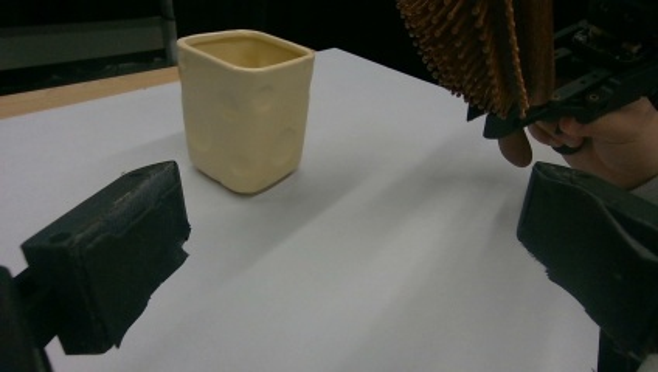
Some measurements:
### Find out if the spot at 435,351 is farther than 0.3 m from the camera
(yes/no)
no

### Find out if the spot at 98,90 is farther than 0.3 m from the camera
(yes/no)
yes

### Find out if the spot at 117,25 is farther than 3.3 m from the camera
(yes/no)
no

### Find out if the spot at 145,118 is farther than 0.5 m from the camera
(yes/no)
no

